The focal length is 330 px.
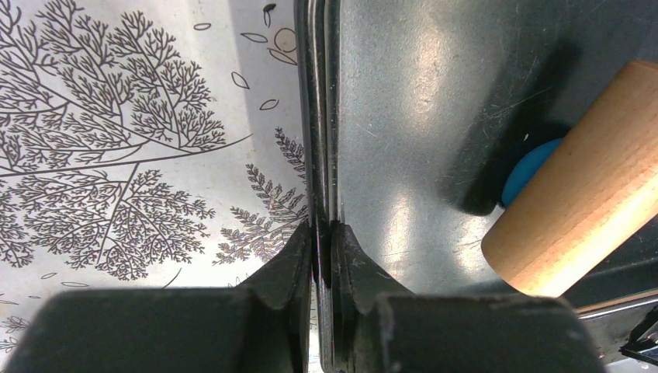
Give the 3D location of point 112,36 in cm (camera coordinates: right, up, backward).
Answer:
(-6.1, 4.2, -9.2)

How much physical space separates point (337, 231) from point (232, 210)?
44mm

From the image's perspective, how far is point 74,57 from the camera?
0.09 m

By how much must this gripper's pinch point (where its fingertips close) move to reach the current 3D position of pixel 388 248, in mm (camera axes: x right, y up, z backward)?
(32, -11, -24)

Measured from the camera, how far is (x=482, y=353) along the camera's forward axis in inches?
1.17

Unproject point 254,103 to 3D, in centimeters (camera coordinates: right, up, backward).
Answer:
(-2.6, 2.9, -11.2)

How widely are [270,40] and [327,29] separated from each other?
1.8 cm

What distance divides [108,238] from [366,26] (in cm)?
12.3

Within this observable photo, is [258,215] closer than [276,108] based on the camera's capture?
No

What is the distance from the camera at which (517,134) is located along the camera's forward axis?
0.14m

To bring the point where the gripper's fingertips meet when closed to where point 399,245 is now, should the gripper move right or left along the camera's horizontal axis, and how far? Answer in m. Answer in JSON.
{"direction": "right", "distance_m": 0.038}

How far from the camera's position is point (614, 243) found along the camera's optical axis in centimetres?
12.4

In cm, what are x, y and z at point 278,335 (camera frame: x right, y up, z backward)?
(-0.7, -2.1, -4.7)

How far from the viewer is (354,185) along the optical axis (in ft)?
0.47

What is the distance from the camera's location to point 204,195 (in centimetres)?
12.8

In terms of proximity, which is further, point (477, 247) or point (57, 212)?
point (477, 247)

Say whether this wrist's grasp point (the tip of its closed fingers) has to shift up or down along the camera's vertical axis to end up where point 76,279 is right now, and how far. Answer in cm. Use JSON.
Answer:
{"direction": "down", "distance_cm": 1.8}

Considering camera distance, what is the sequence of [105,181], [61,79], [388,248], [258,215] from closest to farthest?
[61,79] < [105,181] < [258,215] < [388,248]

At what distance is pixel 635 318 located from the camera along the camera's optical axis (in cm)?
32.3

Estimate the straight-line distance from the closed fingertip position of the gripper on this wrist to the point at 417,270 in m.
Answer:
0.07

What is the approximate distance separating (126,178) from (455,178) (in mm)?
134

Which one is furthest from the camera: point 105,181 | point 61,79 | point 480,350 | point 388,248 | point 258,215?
point 388,248

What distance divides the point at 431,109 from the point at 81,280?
0.523 feet

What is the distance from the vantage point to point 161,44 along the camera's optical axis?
0.10 m

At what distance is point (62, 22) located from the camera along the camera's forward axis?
8.7 centimetres

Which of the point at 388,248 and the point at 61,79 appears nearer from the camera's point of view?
the point at 61,79
